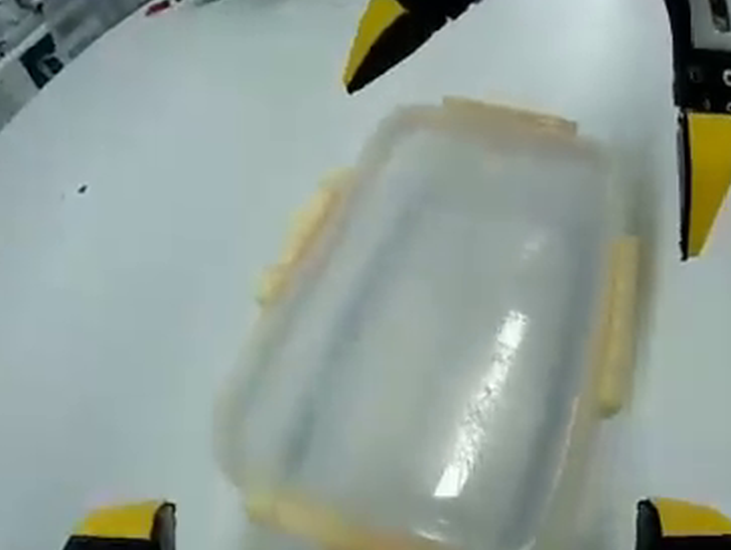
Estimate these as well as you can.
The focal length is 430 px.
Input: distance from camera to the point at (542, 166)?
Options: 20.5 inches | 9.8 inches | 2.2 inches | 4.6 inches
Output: 9.8 inches
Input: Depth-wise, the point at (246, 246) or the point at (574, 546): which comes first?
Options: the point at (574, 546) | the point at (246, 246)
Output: the point at (574, 546)
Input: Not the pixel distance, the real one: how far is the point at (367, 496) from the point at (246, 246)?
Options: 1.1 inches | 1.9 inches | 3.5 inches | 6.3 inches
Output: 6.3 inches
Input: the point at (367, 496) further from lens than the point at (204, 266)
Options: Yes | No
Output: No
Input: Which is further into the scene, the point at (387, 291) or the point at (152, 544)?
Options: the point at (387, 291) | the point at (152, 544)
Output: the point at (387, 291)
